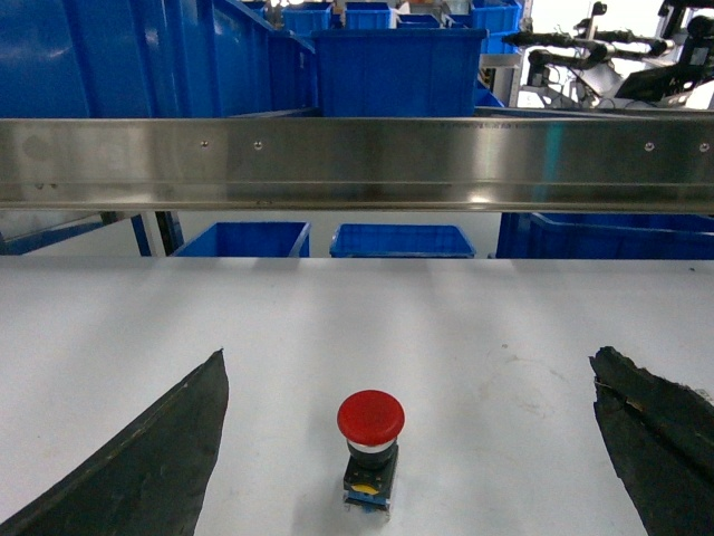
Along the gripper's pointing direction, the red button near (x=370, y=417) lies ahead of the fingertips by 10.7 centimetres.
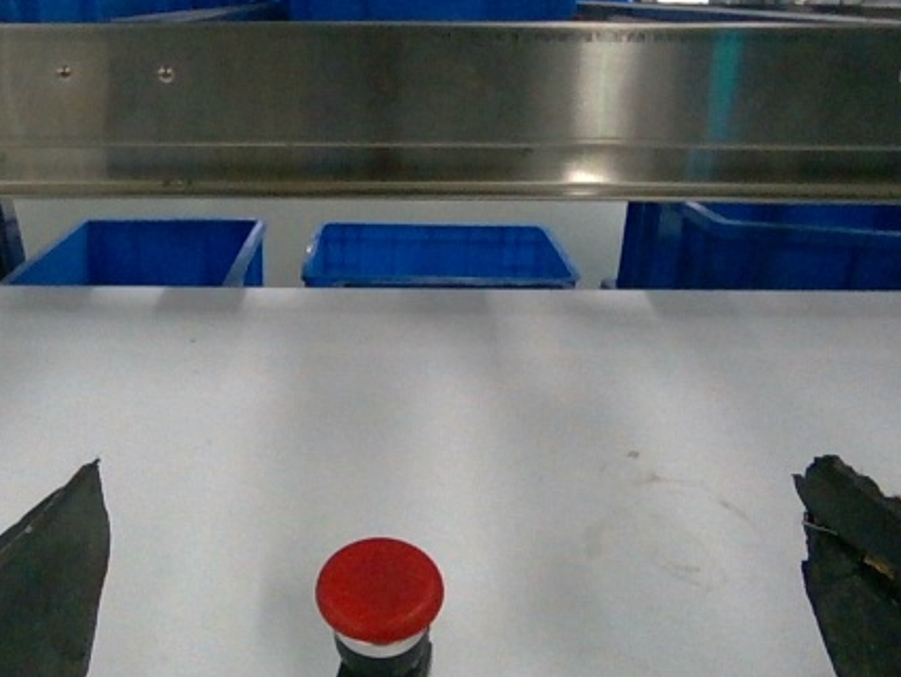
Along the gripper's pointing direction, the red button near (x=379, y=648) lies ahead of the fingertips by 9.3 centimetres.
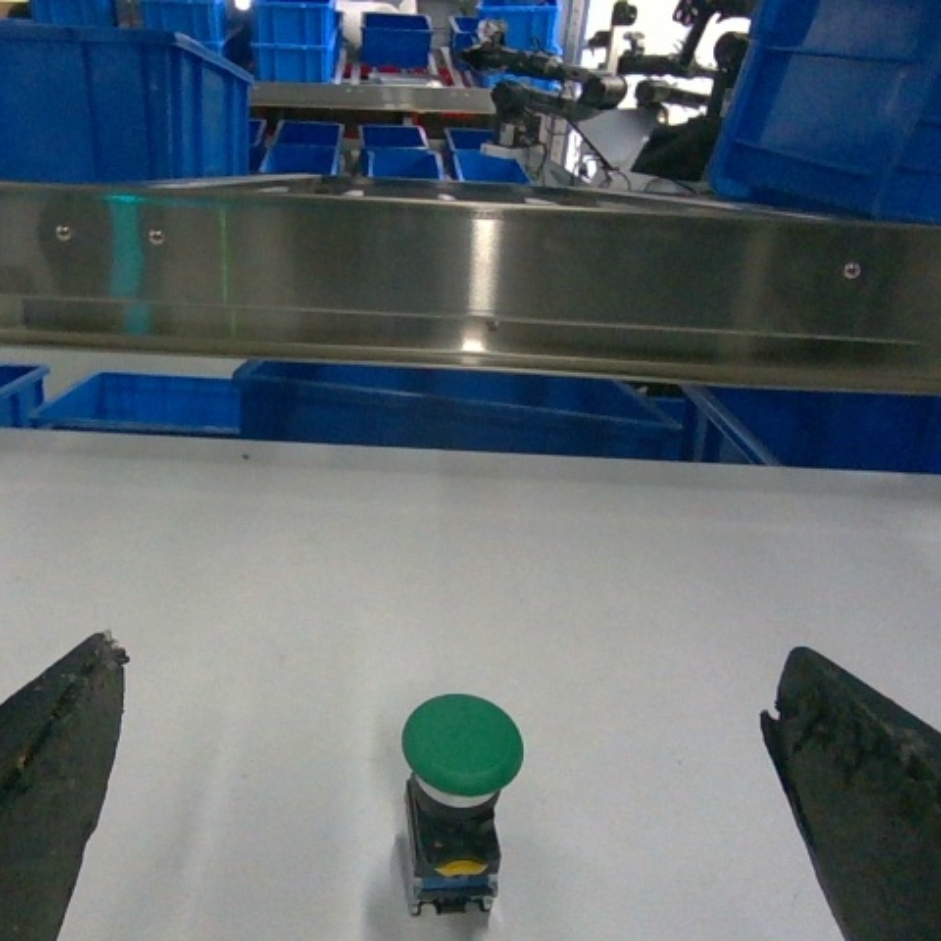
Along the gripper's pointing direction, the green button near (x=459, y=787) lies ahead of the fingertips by 8.2 centimetres.
